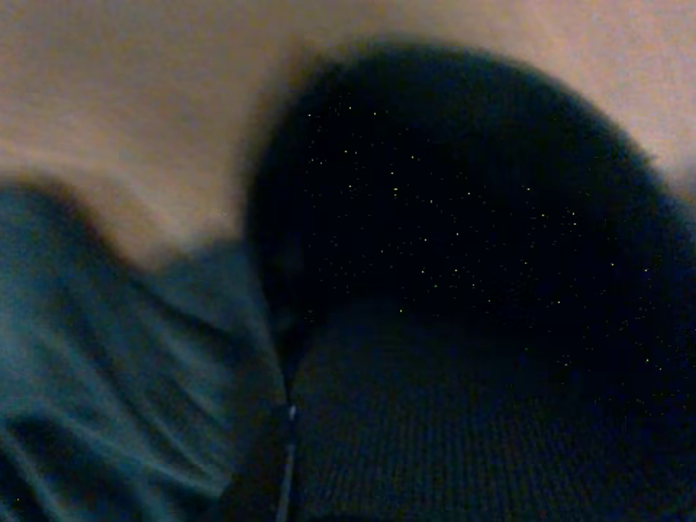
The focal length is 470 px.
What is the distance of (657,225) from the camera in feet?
0.46

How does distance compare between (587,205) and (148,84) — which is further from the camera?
(148,84)

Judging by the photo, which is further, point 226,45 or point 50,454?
point 50,454

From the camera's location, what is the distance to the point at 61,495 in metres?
0.20

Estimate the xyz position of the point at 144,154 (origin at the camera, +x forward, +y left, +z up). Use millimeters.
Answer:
(181, 82, 43)

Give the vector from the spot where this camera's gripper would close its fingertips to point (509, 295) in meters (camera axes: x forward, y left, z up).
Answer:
(0.057, -0.059, 0.024)

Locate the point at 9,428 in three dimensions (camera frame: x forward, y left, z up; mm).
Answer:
(202, 157, -78)

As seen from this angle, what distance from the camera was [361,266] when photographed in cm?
16.2

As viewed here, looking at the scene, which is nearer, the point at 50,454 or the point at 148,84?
the point at 148,84

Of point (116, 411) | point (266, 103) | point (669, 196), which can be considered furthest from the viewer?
point (116, 411)

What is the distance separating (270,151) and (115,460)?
0.483ft

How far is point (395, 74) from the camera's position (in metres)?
0.15

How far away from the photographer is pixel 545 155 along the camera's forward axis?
0.14 metres

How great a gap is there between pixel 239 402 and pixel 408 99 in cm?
12.4

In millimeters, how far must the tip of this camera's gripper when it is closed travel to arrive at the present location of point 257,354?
84

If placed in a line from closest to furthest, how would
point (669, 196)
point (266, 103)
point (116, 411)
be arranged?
point (669, 196), point (266, 103), point (116, 411)

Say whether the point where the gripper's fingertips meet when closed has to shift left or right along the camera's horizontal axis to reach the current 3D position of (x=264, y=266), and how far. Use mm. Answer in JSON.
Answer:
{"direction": "left", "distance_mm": 21}

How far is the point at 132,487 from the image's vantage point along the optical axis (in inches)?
7.62

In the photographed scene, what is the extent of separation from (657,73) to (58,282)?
22.7cm

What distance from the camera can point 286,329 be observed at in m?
0.17

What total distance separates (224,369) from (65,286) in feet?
0.27

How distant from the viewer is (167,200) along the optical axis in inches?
7.08

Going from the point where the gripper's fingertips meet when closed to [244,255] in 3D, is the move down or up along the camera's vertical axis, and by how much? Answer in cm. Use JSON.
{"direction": "up", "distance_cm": 3.6}

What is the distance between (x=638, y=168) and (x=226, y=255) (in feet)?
0.44

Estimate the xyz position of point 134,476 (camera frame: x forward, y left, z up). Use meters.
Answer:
(0.192, 0.092, -0.092)

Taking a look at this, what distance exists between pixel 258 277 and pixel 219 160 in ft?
0.15

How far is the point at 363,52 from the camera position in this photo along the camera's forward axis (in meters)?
0.15
